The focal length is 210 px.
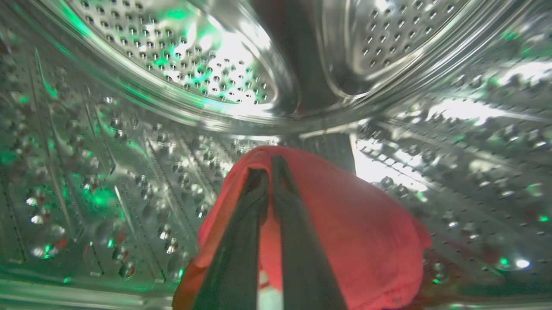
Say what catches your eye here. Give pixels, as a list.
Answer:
- red garment (345, 233)

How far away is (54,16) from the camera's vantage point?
226mm

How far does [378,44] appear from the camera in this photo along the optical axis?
26.6 cm

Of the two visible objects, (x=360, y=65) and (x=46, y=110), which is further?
(x=360, y=65)

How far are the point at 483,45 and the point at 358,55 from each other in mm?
132

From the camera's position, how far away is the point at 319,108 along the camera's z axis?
0.327 meters

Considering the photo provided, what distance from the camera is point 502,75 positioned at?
19.9 cm

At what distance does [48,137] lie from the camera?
204 millimetres

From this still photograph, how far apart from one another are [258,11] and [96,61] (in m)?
0.206

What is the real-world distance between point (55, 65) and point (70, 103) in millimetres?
48

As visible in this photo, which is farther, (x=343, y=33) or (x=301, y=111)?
(x=301, y=111)

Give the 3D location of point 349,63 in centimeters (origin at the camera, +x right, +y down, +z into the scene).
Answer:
(10.2, -11.4, 28.1)

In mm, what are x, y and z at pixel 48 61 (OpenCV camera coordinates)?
(-249, -97, 220)

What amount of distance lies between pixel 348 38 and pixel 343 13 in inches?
1.18

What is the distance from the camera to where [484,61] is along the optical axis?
8.49 inches

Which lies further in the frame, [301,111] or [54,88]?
[301,111]

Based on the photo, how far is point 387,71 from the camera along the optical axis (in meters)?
0.284

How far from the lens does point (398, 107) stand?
280 mm
